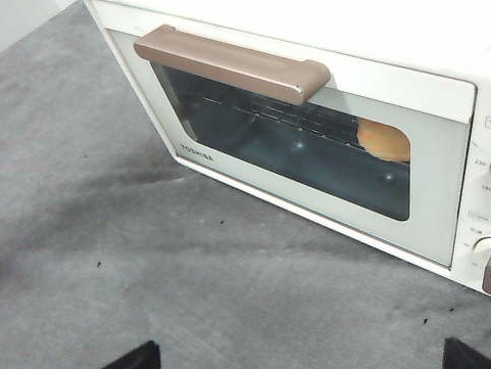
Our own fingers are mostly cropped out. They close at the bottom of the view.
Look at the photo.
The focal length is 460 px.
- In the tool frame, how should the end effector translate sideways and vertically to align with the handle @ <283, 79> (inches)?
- Move 0.4 inches left and 2.6 inches up.
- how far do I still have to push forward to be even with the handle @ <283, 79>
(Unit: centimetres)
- Looks like 16.0 centimetres.
